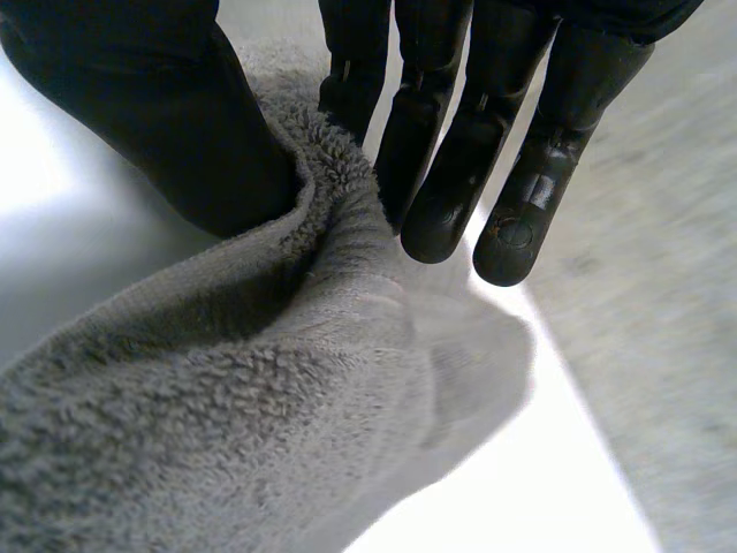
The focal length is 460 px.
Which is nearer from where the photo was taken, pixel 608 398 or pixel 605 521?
pixel 605 521

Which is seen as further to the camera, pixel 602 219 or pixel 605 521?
pixel 602 219

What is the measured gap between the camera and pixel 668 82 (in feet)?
1.48

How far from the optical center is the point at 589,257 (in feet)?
1.64

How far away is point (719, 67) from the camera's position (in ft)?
1.40

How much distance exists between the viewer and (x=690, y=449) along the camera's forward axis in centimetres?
45.9

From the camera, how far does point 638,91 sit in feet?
1.52

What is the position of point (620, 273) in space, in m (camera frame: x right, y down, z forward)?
(0.275, 0.001, 0.484)

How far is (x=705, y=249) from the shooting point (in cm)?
44.2

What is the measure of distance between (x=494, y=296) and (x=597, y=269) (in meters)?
0.14

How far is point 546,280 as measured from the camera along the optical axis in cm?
52.7

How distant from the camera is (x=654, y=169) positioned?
1.512ft

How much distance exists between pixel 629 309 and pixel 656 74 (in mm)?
242

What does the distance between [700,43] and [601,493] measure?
0.44m

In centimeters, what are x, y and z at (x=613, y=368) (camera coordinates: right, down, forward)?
(27.3, 10.4, 49.4)

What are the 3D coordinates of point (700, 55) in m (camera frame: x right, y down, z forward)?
(0.325, -0.210, 0.435)

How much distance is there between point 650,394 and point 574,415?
0.289 feet

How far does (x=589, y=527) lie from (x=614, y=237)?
0.938 ft

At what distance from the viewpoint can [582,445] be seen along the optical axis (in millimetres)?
440

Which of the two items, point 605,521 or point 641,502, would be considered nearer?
point 605,521

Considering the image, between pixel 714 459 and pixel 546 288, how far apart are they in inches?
9.09
